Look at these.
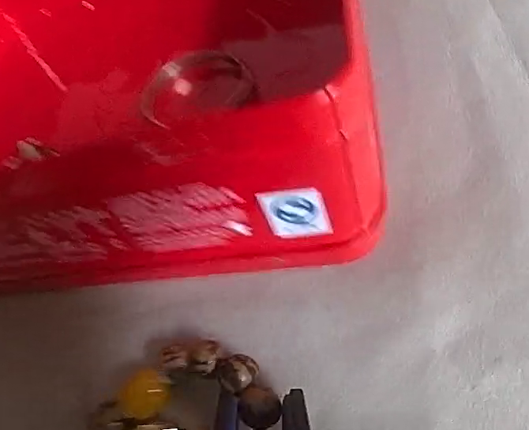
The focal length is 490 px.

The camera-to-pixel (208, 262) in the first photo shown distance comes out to 0.15 m.
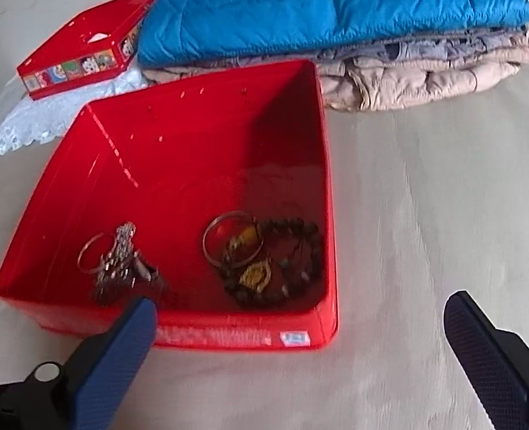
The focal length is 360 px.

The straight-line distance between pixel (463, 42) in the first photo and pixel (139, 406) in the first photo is 0.19 m.
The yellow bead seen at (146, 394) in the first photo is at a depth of 0.13 m.
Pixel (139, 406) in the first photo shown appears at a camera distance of 0.13 m.
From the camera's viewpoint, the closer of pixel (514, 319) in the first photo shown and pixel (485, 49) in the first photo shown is pixel (514, 319) in the first photo shown.
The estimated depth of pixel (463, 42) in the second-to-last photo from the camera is 0.19 m.
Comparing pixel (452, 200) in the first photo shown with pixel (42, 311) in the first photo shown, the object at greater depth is pixel (42, 311) in the first photo shown.
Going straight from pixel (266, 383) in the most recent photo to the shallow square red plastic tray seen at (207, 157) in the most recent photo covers 0.22 m.
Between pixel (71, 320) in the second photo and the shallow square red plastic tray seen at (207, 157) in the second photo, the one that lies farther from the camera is the shallow square red plastic tray seen at (207, 157) in the second photo.
